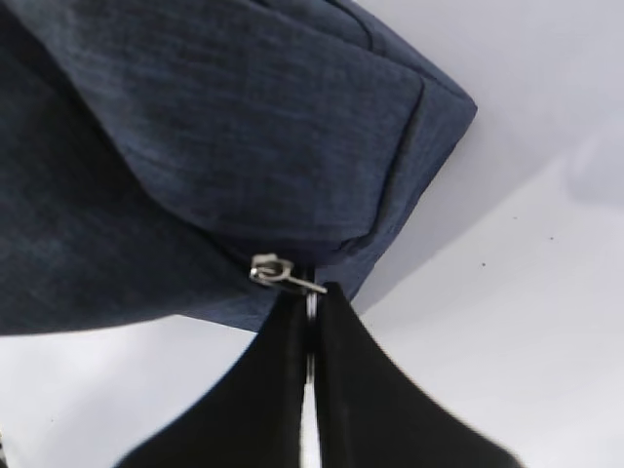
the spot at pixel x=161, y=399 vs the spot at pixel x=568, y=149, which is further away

spot at pixel x=161, y=399

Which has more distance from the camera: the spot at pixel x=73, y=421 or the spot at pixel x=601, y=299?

spot at pixel x=73, y=421

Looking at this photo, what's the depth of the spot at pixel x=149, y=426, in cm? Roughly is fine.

29

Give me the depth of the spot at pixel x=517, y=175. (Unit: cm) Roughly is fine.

21

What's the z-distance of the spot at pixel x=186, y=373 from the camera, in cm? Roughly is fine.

28

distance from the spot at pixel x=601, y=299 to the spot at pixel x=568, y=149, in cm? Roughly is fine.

6

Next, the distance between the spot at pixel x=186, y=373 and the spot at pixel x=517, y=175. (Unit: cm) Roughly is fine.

21

